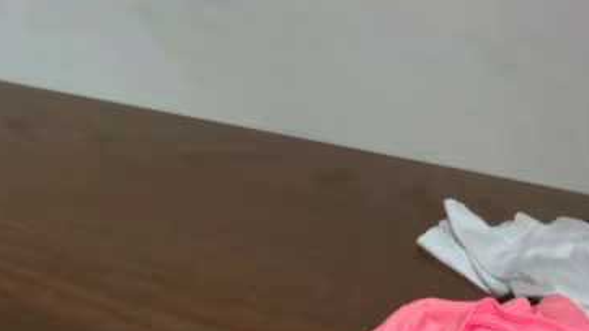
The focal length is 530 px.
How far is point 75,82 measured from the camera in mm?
625

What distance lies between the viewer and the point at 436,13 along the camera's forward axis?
0.558 m

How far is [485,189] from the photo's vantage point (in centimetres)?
59.0

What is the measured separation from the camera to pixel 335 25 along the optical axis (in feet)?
1.875

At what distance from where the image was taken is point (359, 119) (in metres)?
0.612

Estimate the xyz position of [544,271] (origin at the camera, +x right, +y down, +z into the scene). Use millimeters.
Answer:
(179, 77, 393)

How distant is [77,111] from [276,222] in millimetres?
286

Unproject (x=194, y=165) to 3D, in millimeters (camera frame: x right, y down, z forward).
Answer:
(-100, 0, 526)

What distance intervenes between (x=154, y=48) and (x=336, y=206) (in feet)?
0.920

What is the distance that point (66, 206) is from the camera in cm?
42.2

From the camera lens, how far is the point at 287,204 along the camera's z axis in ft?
1.605

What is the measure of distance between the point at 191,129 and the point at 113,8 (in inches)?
6.26

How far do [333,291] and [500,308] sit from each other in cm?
11.9

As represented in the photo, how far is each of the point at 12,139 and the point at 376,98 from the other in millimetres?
384

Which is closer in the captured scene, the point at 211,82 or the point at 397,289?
the point at 397,289

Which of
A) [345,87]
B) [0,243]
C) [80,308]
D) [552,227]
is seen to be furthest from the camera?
[345,87]

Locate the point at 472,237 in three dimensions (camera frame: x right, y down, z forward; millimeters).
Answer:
(149, 61, 458)

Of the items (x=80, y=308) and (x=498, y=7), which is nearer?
(x=80, y=308)

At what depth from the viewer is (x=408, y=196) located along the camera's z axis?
0.544 m

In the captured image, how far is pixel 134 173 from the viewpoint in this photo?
0.491 metres

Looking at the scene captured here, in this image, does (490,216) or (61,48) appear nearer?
(490,216)

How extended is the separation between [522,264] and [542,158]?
0.771 ft

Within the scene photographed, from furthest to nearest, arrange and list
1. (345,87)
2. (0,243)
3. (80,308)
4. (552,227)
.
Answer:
(345,87)
(552,227)
(0,243)
(80,308)
